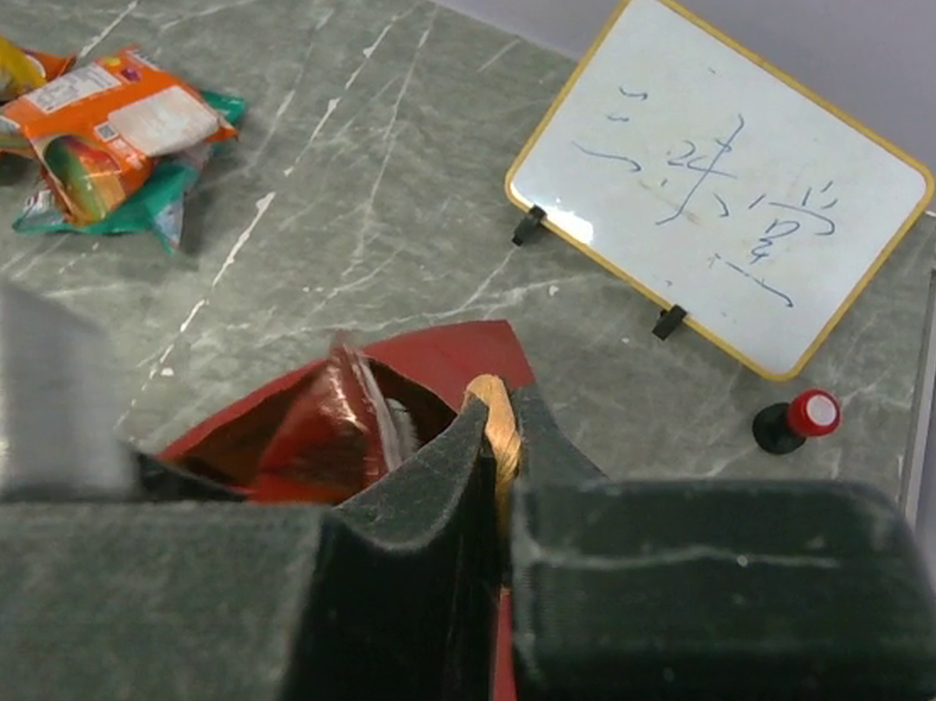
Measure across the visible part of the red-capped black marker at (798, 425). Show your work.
Real size ≈ 3.4 cm
Edge pixels: (789, 402), (805, 441)
Size in the image = √((805 − 789)² + (441 − 402)²) = 42 px
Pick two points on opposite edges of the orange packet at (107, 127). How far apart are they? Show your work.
Real size ≈ 12.5 cm
Edge pixels: (44, 168), (181, 81)
Size in the image = √((181 − 44)² + (168 − 81)²) = 162 px
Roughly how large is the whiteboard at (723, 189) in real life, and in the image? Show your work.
Real size ≈ 29.6 cm
Edge pixels: (568, 83), (863, 284)
Size in the image = √((863 − 568)² + (284 − 83)²) = 357 px
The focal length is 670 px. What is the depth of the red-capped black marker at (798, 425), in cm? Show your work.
Distance from the camera = focal length × real size / size in the image = 670 × 3.4 / 42 = 54.2 cm
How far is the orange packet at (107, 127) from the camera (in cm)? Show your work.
Distance from the camera = focal length × real size / size in the image = 670 × 12.5 / 162 = 51.7 cm
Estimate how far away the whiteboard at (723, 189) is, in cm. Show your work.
Distance from the camera = focal length × real size / size in the image = 670 × 29.6 / 357 = 55.6 cm
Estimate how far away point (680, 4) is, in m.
0.544
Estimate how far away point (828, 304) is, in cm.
54.7
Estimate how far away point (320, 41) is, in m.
0.648
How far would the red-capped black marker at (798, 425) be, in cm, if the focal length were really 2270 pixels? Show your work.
Distance from the camera = focal length × real size / size in the image = 2270 × 3.4 / 42 = 183.8 cm
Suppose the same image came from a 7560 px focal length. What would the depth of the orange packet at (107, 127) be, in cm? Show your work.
Distance from the camera = focal length × real size / size in the image = 7560 × 12.5 / 162 = 583.3 cm
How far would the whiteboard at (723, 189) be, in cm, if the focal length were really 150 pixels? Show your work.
Distance from the camera = focal length × real size / size in the image = 150 × 29.6 / 357 = 12.4 cm
